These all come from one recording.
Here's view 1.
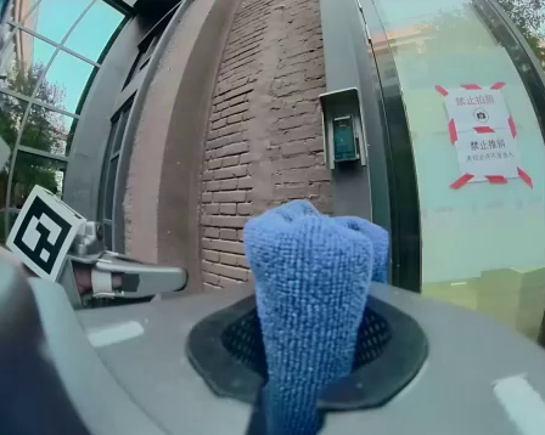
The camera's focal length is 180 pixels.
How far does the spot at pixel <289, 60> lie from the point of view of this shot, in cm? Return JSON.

{"result_cm": 79}

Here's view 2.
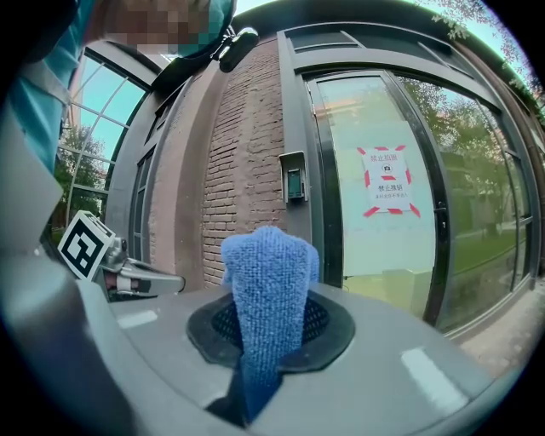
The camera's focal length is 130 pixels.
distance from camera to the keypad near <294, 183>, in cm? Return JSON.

{"result_cm": 65}

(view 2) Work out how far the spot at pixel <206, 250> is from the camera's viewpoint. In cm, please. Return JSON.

{"result_cm": 103}

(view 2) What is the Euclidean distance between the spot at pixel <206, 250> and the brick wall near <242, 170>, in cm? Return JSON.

{"result_cm": 75}

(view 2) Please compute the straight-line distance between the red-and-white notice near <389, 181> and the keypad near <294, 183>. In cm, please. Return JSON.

{"result_cm": 60}

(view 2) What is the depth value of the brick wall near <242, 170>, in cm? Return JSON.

{"result_cm": 97}

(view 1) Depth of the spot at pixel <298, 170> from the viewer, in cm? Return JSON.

{"result_cm": 76}

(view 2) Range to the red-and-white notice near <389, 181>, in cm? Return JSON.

{"result_cm": 63}

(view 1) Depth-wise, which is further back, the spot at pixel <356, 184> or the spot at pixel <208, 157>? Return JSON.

{"result": "spot at pixel <208, 157>"}

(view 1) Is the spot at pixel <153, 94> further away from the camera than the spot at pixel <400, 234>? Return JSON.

{"result": true}

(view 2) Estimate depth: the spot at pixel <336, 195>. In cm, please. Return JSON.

{"result_cm": 75}

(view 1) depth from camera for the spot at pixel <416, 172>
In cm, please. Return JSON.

{"result_cm": 55}

